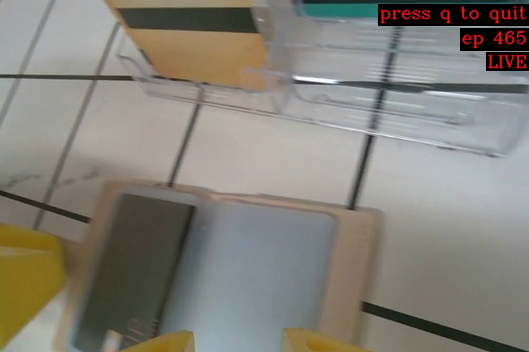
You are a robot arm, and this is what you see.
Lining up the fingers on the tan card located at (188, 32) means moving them 23 mm left and 71 mm up.
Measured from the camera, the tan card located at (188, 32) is 182 mm away.
